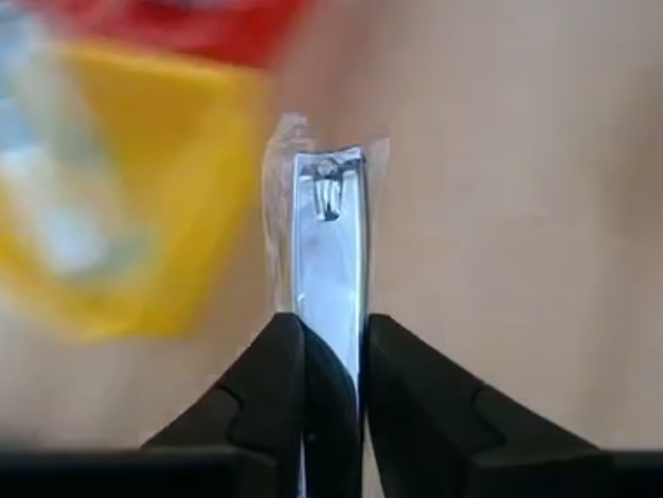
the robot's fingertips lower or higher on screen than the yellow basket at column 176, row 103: lower
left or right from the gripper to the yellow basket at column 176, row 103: left
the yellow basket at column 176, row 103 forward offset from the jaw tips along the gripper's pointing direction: 0.160 m
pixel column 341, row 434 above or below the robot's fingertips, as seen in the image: below
